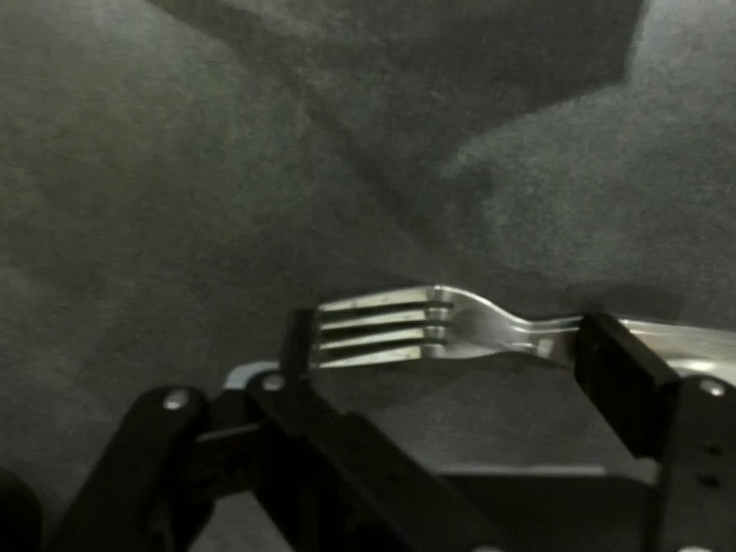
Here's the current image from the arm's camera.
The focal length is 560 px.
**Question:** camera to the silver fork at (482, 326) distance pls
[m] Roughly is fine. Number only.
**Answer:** 0.17

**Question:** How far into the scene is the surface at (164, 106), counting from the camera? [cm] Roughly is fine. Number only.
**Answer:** 15

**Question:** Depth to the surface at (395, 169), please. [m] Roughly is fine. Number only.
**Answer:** 0.15

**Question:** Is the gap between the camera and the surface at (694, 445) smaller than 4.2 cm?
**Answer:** Nope.

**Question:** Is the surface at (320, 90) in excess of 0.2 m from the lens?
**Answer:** Nope.

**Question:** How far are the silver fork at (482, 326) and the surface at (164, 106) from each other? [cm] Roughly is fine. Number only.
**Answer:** 11

